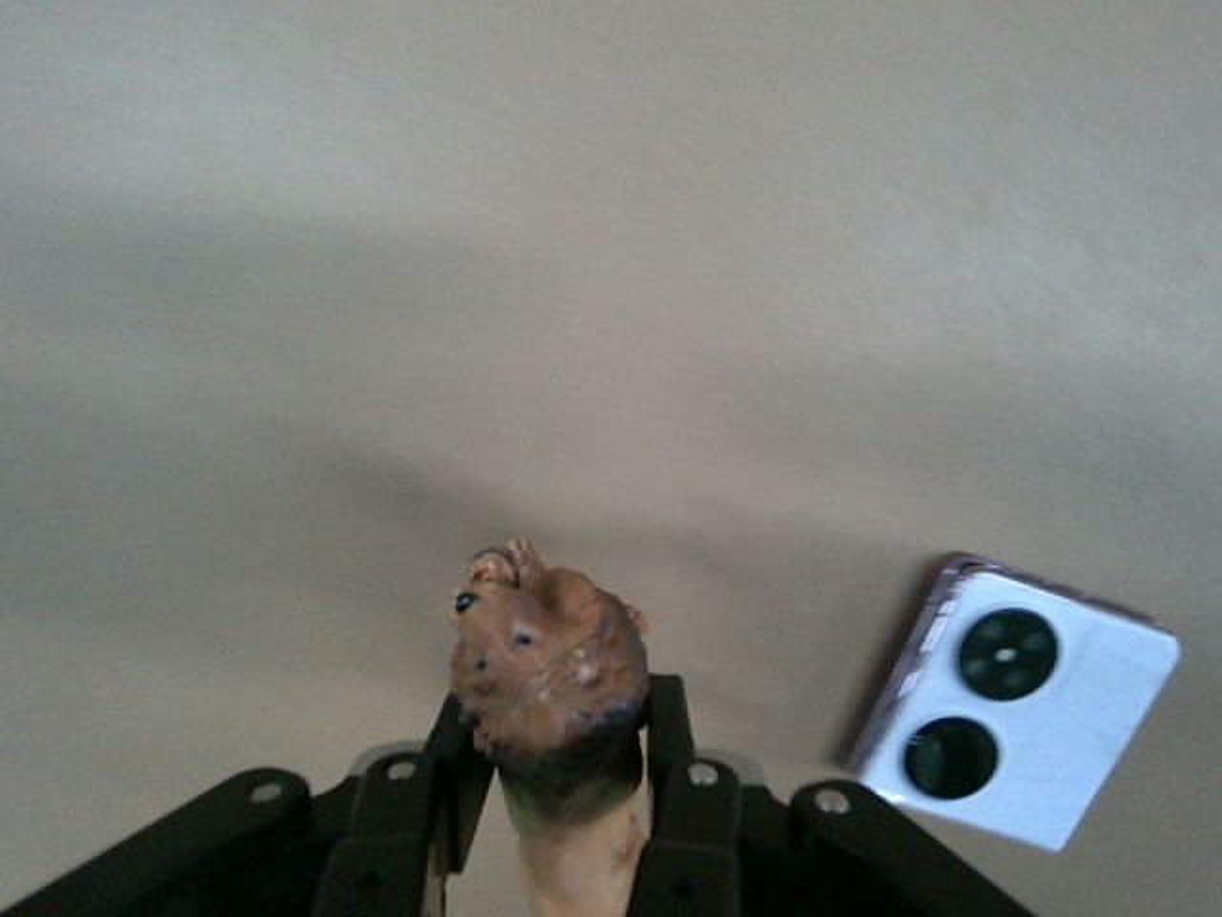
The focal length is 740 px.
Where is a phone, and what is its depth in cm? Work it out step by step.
Pixel: (1024, 682)
Edge pixels: (959, 821), (1071, 590)
Apparent size = √((1071 − 959)² + (821 − 590)²) = 257 px
Physical size ≈ 8.2 cm
Depth = focal length × physical size ÷ apparent size = 740 × 8.2 ÷ 257 = 23.6 cm
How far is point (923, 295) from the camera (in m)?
0.211
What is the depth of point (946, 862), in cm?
9.7
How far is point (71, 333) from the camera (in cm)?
22.7
